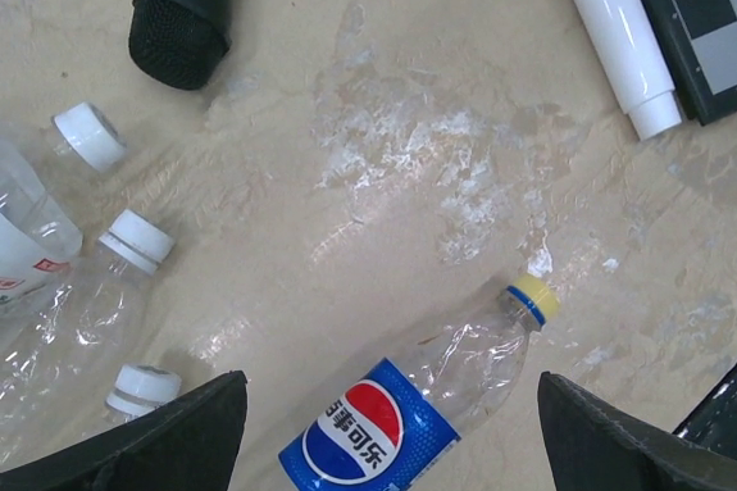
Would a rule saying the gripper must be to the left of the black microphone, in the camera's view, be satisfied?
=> no
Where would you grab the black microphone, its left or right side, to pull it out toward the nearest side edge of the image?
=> left
